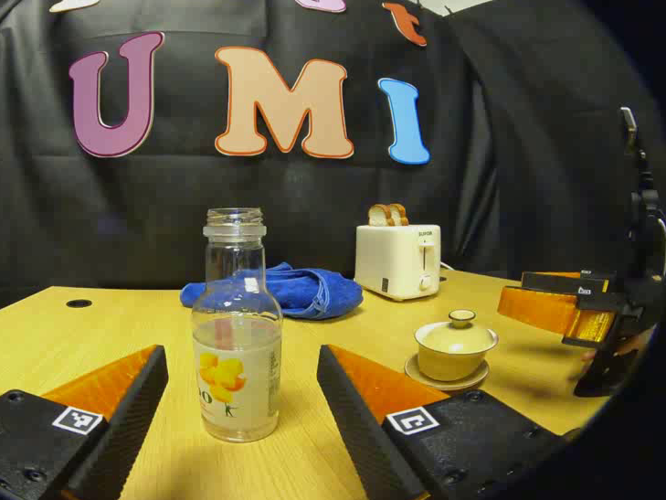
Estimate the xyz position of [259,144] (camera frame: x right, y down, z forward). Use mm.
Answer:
(-146, -254, 569)

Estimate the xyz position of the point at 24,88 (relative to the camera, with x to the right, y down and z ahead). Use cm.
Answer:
(-64.7, -41.6, 26.3)

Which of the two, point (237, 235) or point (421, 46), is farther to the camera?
point (421, 46)

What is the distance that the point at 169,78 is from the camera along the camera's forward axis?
0.452 metres

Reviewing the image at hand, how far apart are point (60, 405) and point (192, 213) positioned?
557 millimetres

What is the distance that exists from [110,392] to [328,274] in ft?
1.393

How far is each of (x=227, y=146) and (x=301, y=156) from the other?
0.554ft

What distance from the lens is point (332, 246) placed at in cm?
69.9

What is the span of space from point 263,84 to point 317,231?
40.8 centimetres

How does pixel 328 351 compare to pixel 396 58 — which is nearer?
pixel 328 351

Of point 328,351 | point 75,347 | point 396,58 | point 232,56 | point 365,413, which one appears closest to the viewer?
point 365,413

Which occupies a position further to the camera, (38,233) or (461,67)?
(461,67)

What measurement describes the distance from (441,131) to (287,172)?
0.494m

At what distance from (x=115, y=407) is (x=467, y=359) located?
0.245 m

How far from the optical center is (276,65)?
552 millimetres

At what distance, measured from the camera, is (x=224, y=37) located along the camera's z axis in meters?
0.479

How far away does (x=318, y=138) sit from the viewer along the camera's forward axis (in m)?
0.637

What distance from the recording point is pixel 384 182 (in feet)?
2.404

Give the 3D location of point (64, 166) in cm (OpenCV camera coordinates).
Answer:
(-54.1, -19.4, 38.8)

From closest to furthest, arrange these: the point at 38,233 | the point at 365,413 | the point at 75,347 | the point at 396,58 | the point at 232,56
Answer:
1. the point at 365,413
2. the point at 75,347
3. the point at 38,233
4. the point at 232,56
5. the point at 396,58

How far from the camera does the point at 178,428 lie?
0.162m

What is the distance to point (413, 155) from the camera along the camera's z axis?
0.754 metres

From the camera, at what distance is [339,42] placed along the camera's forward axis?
2.017 feet
